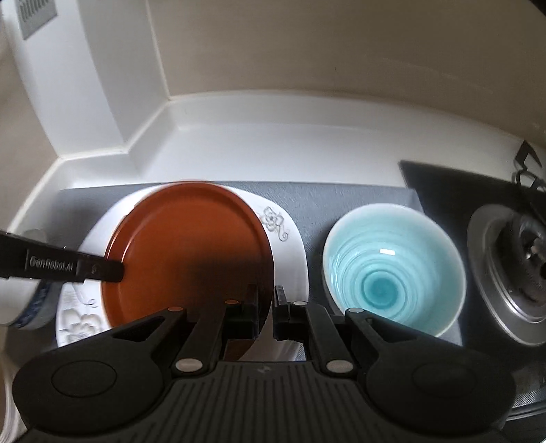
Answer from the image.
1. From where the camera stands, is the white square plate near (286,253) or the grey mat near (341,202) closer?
The white square plate.
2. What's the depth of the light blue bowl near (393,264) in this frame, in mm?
216 mm.
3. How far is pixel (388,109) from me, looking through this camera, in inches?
13.9 in.
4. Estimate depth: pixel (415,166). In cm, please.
32.3 cm.
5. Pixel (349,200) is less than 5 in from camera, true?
No.
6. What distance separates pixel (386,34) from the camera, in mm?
265 mm.
